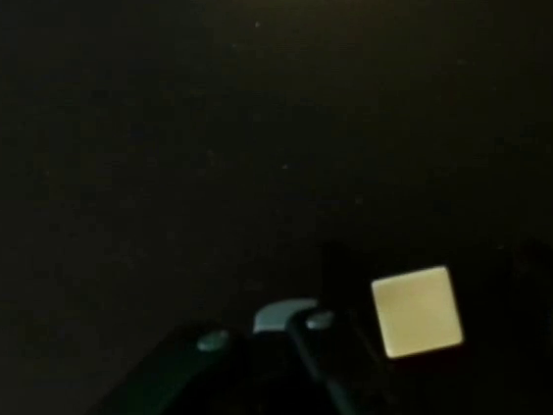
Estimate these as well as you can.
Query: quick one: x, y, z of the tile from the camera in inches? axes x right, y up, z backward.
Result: [1.1, -1.1, -6.9]
